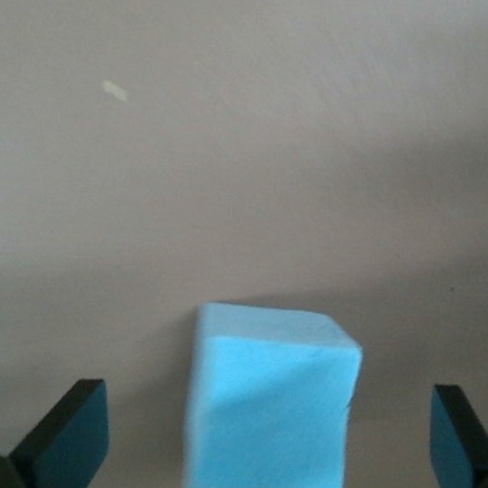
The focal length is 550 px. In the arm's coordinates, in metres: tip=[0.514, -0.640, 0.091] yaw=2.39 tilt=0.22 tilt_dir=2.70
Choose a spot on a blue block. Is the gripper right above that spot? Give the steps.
Blue block: at (276, 372)
Going straight down, the gripper lands at: (259, 387)
Error right in the image: about 0.007 m
Error up in the image: about 0.005 m
Image right, in the arm's axes = (cos(yaw), sin(yaw)) = (cos(2.39), sin(2.39)) = (-0.731, 0.683)
Image up, in the arm's axes = (-sin(yaw), cos(yaw)) = (-0.683, -0.731)
Move = error right * image right + error up * image up = 0.007 * (-0.731, 0.683) + 0.005 * (-0.683, -0.731) = (-0.009, 0.001) m
Goal = tip + move = (0.514, -0.640) + (-0.009, 0.001) = (0.505, -0.639) m
Distance to move = sqrt((-0.009)^2 + 0.001^2) = 0.009 m
Lined up (within 0.02 m)? 0.009 < 0.02, so yes
